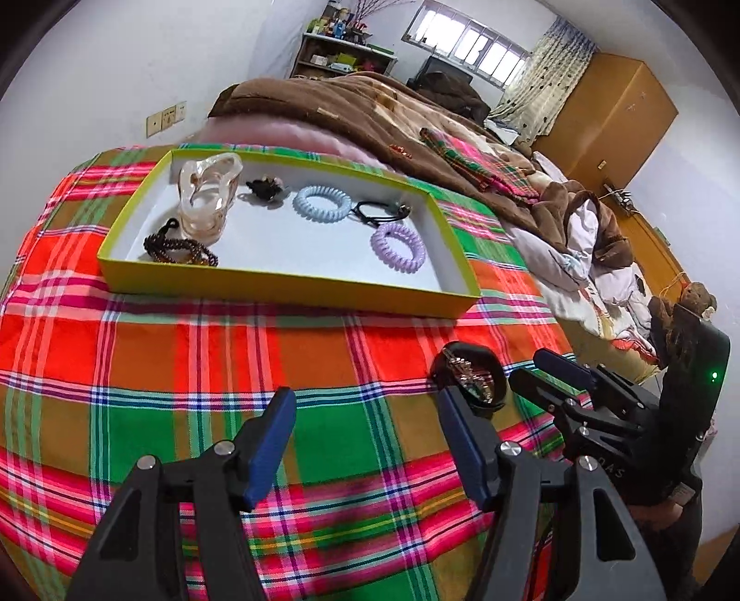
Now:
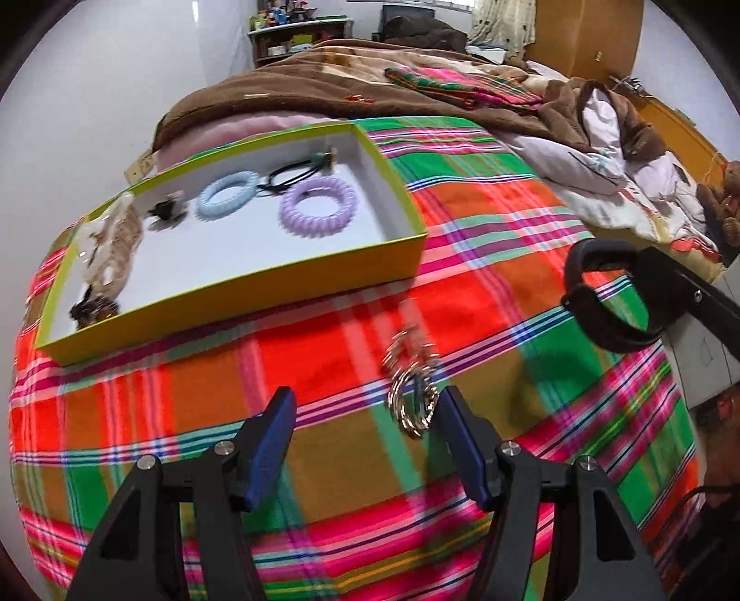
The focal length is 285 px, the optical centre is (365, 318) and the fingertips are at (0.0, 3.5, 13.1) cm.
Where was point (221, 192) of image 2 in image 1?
[316, 198]
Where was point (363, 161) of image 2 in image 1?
[426, 222]
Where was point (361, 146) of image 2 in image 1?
[428, 211]
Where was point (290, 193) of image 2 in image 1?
[381, 229]
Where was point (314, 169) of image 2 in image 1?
[393, 215]
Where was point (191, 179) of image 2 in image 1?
[287, 172]
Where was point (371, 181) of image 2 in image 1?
[431, 241]
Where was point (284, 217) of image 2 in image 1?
[377, 247]
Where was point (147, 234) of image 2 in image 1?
[237, 201]
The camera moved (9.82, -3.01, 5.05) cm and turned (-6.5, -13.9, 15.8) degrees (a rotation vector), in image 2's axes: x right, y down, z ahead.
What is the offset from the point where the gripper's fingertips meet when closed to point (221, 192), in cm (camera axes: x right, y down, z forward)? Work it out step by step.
Same point in image 1: (316, 198)
Lens distortion: too large to triangulate
Depth by eye: about 20.2 cm
Right of the camera: about -12.2 cm
Down from the camera: about -10.7 cm
Offset = (right, down, depth) - fingertips = (-12.2, -10.7, 20.2) - (0.0, 3.5, 13.1) = (-12.2, -14.2, 7.1) cm
Would closing now pinch that exact spot? no
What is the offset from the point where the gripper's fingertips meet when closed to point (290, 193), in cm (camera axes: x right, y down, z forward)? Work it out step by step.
Same point in image 1: (381, 229)
Lens distortion: small
With the camera's turn undone = (381, 229) rotated by (6.5, 13.9, -15.8) degrees = (422, 177)
Shift in x = 422 - 290 = 132 px
Pixels from centre = 422 - 365 = 57 px
Depth = (focal length * move right - pixels from centre * move ahead) / shift = (285 * 9.82 - 57 * 5.05) / 132 = (2798.7 - 287.85) / 132 = 2510.85 / 132 = 19.0 cm
Right of the camera: about -5.5 cm
Down from the camera: about -9.2 cm
Offset = (right, down, depth) - fingertips = (-5.5, -9.2, 19.0) - (0.0, 3.5, 13.1) = (-5.5, -12.7, 5.9) cm
Would closing now pinch that exact spot? no
